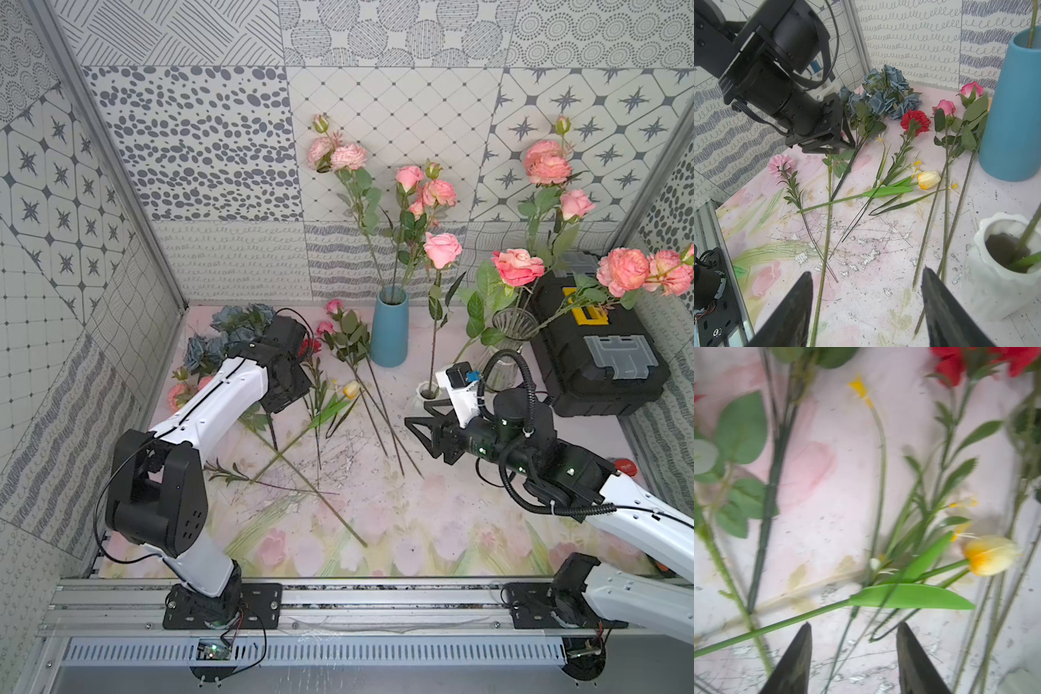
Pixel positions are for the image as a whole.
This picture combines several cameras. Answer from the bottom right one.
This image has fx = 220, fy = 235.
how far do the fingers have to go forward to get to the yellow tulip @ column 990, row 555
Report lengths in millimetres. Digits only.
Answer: 98
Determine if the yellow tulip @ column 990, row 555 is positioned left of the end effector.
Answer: No
